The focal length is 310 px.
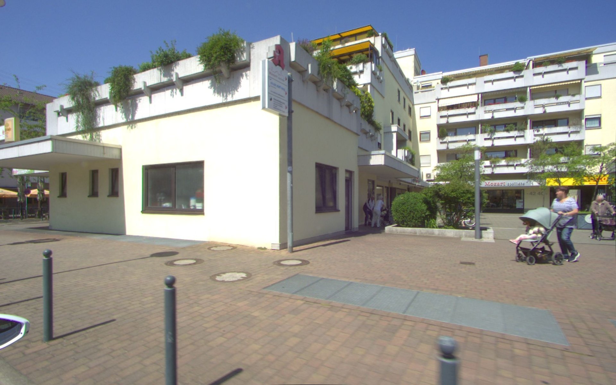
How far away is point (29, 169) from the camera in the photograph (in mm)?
17097

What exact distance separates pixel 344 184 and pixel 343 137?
173 cm

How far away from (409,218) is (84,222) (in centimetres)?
1285

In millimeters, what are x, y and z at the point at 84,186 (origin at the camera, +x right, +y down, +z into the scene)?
(-8897, -461, 12500)

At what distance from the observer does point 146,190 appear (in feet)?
35.6

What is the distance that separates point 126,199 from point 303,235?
671 centimetres

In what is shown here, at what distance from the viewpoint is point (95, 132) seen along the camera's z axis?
12.1 m

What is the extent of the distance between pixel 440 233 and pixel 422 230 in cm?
63

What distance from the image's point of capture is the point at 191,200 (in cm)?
987

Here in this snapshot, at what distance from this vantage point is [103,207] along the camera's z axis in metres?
11.9

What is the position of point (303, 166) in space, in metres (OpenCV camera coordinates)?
(-0.15, -0.88, 9.16)

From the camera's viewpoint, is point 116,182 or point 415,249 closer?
point 415,249

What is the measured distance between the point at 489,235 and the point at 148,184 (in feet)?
39.0

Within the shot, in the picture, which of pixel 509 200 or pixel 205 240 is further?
pixel 509 200

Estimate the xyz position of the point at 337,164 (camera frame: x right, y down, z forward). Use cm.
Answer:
(106, -118, 1137)

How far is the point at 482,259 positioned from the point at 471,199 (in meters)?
5.12

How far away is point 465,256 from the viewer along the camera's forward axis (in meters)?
7.38

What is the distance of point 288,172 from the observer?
26.6ft

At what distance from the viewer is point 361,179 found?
16598 mm

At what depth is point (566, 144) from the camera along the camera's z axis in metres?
30.3

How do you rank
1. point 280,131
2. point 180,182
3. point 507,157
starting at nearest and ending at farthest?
point 280,131, point 180,182, point 507,157

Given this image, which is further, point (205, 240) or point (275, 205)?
point (205, 240)

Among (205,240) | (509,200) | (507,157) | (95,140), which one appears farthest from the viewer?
(509,200)
